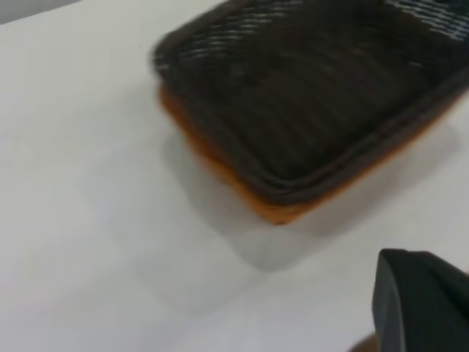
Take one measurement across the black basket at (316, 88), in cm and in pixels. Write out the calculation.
Physical size ≈ 23.3 cm
Opposite edges: (180, 102), (451, 102)
Size in pixels = 451 - 180 = 271 px
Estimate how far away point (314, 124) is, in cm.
45.8
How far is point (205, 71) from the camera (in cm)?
45.5
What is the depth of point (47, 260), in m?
0.427
